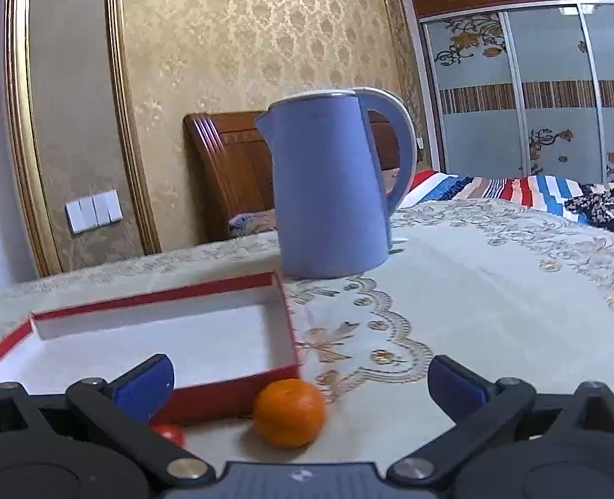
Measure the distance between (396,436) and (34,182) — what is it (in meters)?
1.093

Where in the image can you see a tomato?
(172, 434)

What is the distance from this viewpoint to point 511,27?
2.732 meters

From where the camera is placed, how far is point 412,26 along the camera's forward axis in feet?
9.818

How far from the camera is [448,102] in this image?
338.8cm

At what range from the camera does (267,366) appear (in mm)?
301

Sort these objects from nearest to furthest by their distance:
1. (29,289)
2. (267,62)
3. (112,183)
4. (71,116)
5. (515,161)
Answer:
(29,289)
(71,116)
(112,183)
(267,62)
(515,161)

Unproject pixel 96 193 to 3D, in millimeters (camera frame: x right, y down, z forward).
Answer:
(-637, -176, 1042)

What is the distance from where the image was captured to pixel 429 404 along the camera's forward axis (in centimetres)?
22.7

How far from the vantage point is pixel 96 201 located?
1.037 metres

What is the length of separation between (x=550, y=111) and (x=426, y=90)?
1.157 m

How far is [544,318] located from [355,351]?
0.175m

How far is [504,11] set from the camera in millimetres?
2707

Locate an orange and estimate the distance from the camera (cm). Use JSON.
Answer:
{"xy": [291, 412], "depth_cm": 20.5}

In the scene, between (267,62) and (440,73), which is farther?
(440,73)

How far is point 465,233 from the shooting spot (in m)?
0.572

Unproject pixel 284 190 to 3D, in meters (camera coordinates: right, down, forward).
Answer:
(-0.029, -0.076, 0.495)

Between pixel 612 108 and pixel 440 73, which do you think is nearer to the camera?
pixel 612 108

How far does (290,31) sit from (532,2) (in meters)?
2.457
